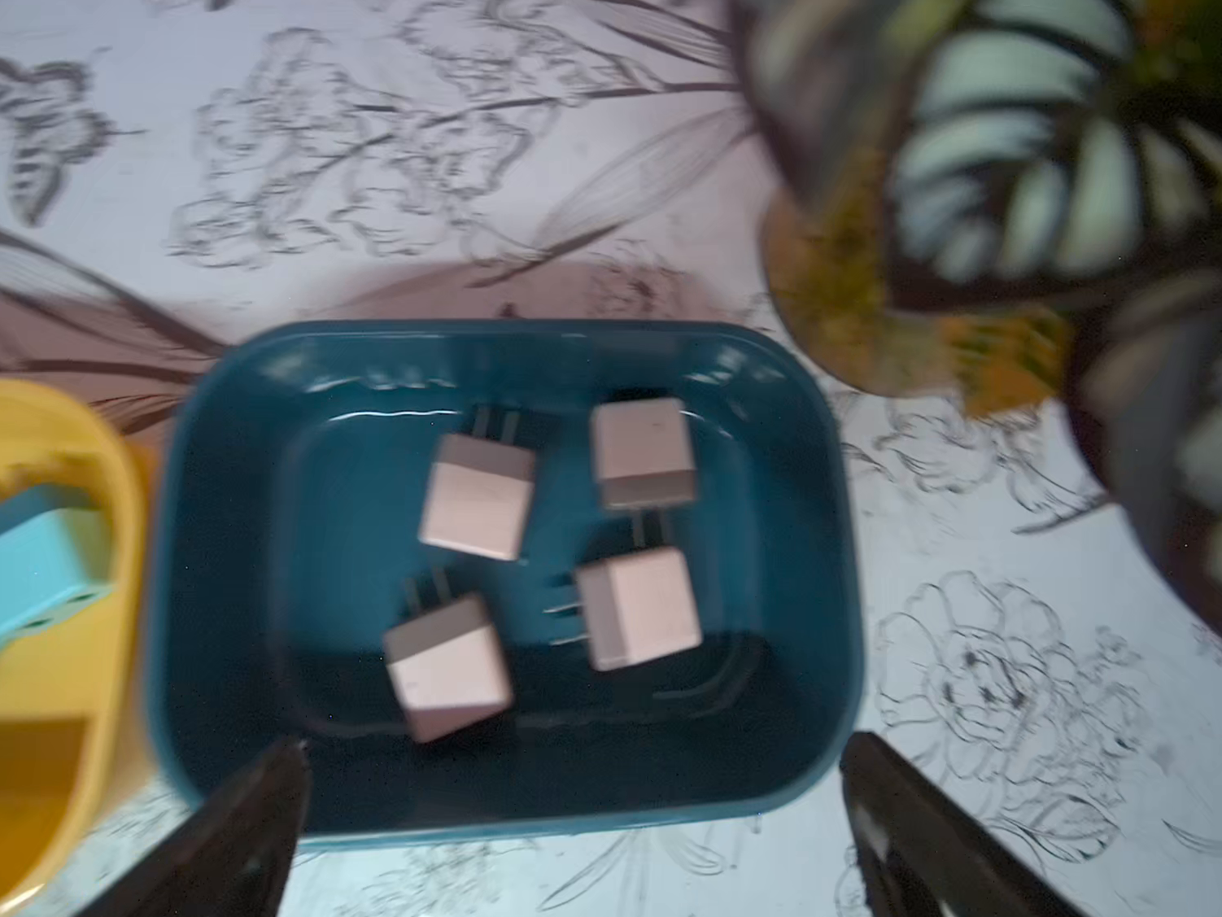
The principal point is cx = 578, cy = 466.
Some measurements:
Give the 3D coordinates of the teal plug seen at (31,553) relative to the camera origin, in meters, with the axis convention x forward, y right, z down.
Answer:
0.214, -0.213, 0.035
